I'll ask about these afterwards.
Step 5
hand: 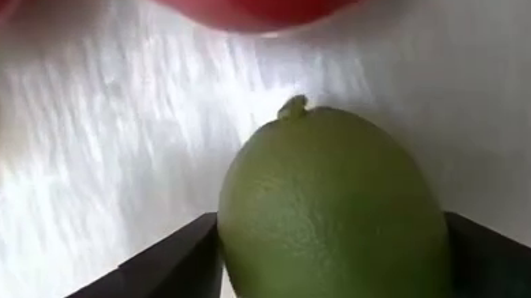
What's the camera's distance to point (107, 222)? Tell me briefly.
5.4 inches or so.
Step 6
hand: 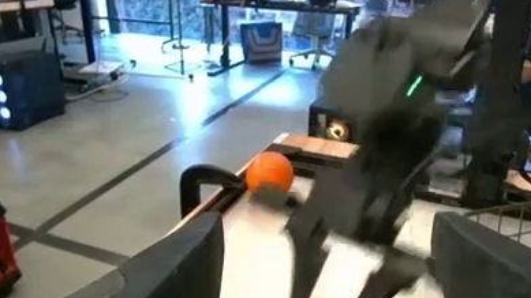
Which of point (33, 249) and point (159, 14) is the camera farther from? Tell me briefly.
Point (159, 14) is deeper.
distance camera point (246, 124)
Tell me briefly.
Somewhere near 135.4 inches.
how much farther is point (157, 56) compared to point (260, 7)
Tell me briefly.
By about 39.6 inches.
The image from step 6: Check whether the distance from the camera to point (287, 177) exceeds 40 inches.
No.
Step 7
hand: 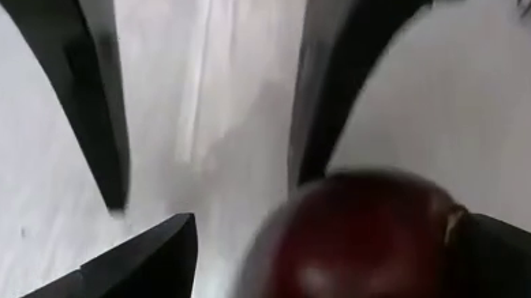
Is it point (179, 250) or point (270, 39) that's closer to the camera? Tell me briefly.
point (179, 250)
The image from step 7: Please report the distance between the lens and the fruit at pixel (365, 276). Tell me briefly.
Estimated at 3.6 inches.
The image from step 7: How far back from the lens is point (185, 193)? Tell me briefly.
7.2 inches or so.
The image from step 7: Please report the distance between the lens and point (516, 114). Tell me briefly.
It's about 7.7 inches away.
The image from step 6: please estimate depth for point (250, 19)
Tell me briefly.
The depth is 194.2 inches.
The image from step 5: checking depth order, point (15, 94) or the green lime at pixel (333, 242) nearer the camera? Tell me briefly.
The nearer one is the green lime at pixel (333, 242).
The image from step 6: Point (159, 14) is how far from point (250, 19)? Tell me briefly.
Straight line: 40.6 inches.
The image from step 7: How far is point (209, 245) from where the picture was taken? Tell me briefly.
Looks like 6.8 inches.
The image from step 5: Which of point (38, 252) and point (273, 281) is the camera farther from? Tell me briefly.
Probably point (38, 252).
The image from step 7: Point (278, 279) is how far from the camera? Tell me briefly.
3.9 inches.
